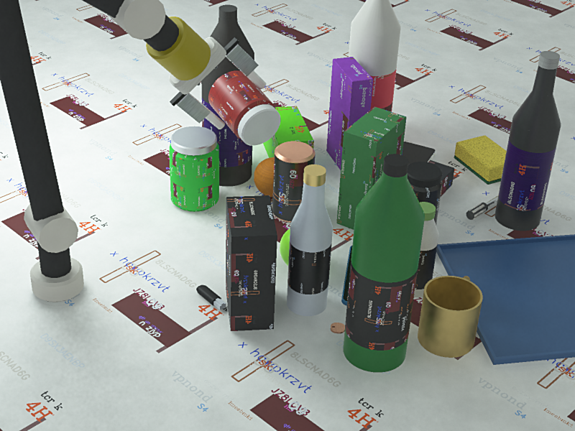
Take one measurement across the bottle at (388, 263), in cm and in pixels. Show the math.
True size ≈ 8.5 cm
Endpoints: (352, 258), (417, 267)
Size in pixels = √((417 − 352)² + (267 − 258)²) = 66 px
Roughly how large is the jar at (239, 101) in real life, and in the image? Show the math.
True size ≈ 11.9 cm
Endpoints: (219, 77), (270, 138)
Size in pixels = √((270 − 219)² + (138 − 77)²) = 80 px
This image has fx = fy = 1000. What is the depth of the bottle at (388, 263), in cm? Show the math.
Distance = focal length × true size ÷ size in pixels = 1000 × 8.5 ÷ 66 = 128.8 cm
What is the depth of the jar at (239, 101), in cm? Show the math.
Distance = focal length × true size ÷ size in pixels = 1000 × 11.9 ÷ 80 = 148.8 cm
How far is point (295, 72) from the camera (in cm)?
213.2
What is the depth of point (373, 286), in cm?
128.7
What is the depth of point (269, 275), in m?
1.377
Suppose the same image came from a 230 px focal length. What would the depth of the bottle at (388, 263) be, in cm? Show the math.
Distance = focal length × true size ÷ size in pixels = 230 × 8.5 ÷ 66 = 29.6 cm
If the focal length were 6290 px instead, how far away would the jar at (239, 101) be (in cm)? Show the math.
Distance = focal length × true size ÷ size in pixels = 6290 × 11.9 ÷ 80 = 935.6 cm
